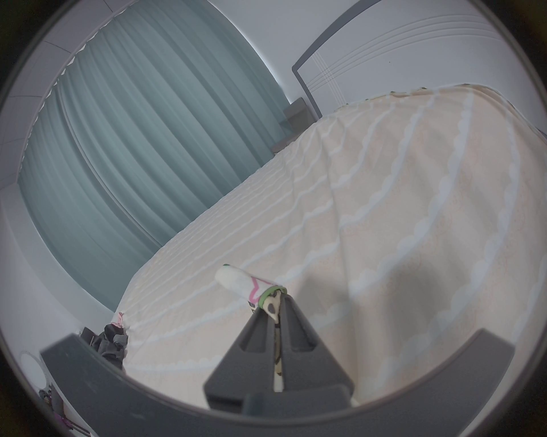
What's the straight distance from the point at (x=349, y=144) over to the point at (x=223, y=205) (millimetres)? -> 606 millimetres
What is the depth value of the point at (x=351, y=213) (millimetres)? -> 192 millimetres
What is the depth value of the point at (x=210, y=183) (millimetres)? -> 1154 millimetres
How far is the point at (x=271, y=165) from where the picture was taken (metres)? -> 0.726 metres
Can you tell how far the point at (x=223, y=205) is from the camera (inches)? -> 27.8 inches
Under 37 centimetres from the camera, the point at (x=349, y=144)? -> Yep
